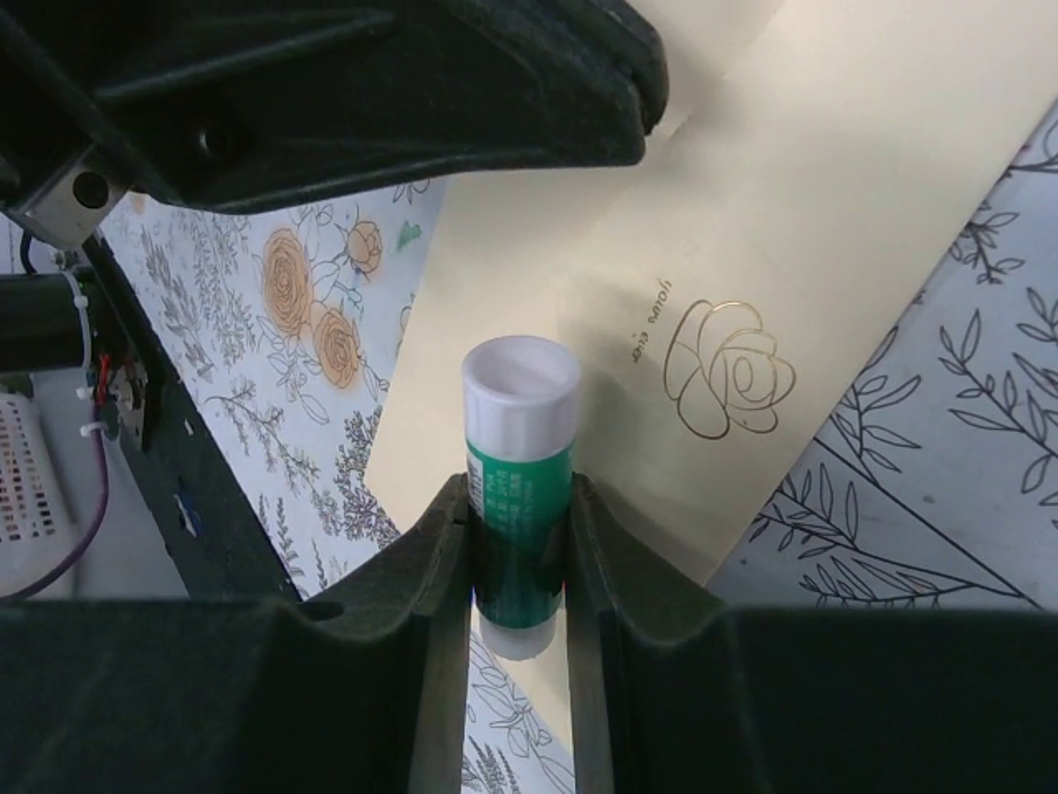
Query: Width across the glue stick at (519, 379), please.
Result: 1.8 centimeters
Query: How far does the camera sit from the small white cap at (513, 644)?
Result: 13.7 centimeters
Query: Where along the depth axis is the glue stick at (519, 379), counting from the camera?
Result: 10.3 centimeters
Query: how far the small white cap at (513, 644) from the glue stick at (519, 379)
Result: 6.4 centimeters
